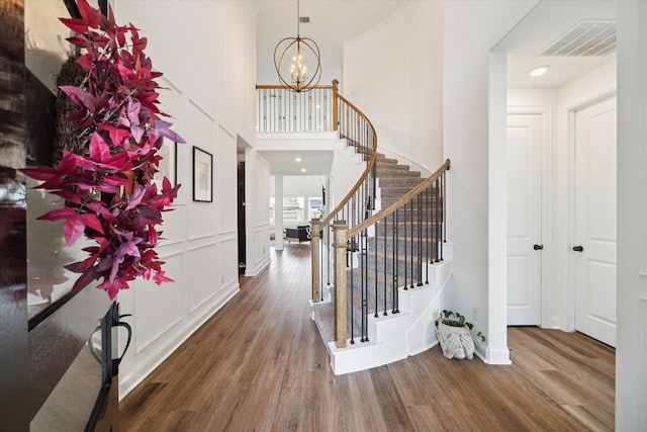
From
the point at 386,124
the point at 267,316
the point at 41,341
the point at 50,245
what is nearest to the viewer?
the point at 41,341

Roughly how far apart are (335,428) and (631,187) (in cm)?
198

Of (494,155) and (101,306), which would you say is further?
(494,155)

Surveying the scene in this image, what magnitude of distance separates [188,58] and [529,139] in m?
3.69

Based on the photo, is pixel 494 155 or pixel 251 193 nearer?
pixel 494 155

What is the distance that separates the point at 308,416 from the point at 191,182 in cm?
235

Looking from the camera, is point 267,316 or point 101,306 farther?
point 267,316

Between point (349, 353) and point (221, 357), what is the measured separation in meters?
1.14

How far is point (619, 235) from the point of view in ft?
4.25

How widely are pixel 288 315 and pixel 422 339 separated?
5.30ft

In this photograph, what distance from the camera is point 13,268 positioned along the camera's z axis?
372mm

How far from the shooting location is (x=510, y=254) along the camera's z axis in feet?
9.40

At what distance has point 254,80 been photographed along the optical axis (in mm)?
5434

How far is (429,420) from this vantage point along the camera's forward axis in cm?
163

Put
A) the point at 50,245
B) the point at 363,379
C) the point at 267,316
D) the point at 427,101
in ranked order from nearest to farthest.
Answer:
1. the point at 50,245
2. the point at 363,379
3. the point at 267,316
4. the point at 427,101

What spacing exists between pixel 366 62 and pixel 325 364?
21.8ft

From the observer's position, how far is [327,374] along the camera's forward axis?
2.07m

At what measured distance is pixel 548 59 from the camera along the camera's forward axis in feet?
7.68

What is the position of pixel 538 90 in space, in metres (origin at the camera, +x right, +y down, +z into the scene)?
(2.29, -1.34, 2.84)

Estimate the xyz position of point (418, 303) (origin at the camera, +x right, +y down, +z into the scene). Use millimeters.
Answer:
(866, 796, 2432)

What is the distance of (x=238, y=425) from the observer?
1.61 meters

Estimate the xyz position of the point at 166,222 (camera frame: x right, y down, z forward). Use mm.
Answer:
(-1362, 53, 2301)

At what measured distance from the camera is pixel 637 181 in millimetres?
1211
